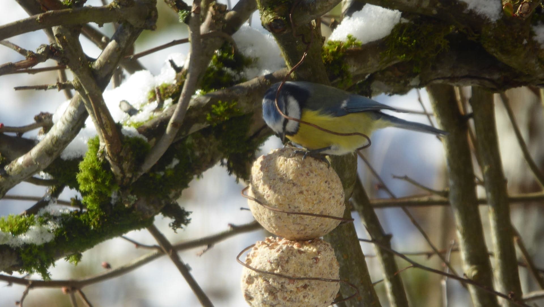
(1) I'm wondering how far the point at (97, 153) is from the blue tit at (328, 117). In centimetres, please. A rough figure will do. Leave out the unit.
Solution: 15
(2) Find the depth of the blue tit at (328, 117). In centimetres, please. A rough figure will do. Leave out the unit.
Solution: 37
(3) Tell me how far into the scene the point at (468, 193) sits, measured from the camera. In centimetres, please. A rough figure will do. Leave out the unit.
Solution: 52
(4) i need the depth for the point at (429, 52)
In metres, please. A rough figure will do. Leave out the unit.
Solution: 0.42
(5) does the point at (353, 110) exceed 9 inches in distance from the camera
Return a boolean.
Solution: True
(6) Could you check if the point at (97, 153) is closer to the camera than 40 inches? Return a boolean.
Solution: True
